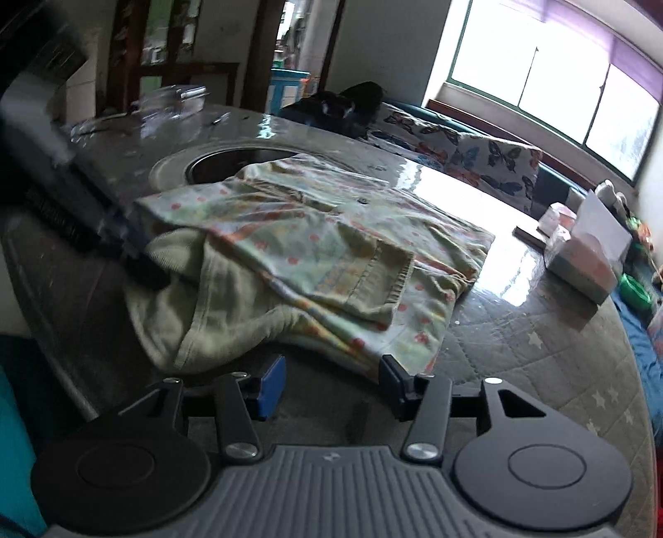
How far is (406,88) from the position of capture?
6.142 feet

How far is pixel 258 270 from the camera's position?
0.729 ft

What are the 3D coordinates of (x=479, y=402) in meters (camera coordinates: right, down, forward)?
(0.045, 0.035, 0.081)

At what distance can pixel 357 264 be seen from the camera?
0.879 feet

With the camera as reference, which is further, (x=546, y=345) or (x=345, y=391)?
(x=546, y=345)

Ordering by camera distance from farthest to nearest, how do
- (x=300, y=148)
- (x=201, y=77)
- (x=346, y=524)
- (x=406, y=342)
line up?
(x=201, y=77)
(x=300, y=148)
(x=406, y=342)
(x=346, y=524)

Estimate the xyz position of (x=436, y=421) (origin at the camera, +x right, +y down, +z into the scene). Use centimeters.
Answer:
(2.6, 3.3, 6.7)

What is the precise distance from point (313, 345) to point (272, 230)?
0.116 m

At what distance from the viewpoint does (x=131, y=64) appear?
292.8 cm

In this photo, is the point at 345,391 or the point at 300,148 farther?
the point at 300,148

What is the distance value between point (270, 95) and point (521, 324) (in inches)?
140.98

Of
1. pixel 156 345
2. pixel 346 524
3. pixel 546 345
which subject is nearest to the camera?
pixel 346 524

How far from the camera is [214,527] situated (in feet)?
0.118

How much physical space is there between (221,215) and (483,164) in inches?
74.30

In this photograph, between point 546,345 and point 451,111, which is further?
point 451,111

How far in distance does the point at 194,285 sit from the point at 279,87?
11.959ft

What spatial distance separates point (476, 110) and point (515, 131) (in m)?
0.389

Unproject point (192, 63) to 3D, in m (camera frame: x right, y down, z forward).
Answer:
(-1.336, -2.148, 2.165)

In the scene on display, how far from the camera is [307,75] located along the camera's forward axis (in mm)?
3230

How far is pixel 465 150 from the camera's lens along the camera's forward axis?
1.690 metres

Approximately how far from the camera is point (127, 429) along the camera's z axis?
0.055 m

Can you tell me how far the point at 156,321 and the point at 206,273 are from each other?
4.8cm

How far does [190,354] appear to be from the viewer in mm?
162
